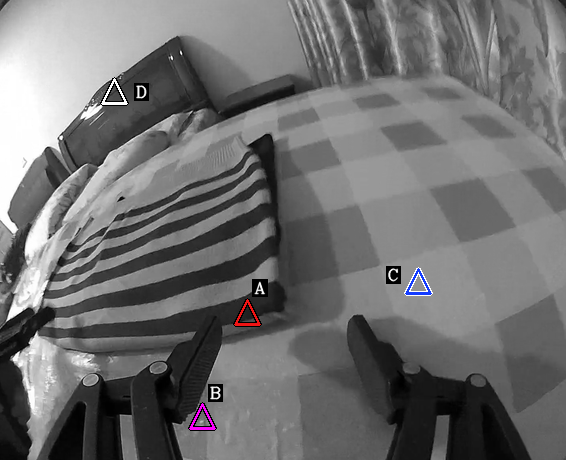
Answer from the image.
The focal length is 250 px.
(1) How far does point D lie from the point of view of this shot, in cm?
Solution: It's roughly 132.6 cm from the lens.
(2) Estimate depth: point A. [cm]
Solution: Roughly 14.1 cm.
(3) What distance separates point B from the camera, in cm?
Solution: I'd estimate 11.0 cm.
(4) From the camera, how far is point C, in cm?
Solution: Close to 12.4 cm.
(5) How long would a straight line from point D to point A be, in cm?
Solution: Roughly 204.1 cm in a straight line.
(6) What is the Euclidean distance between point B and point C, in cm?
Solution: Roughly 15.0 cm.
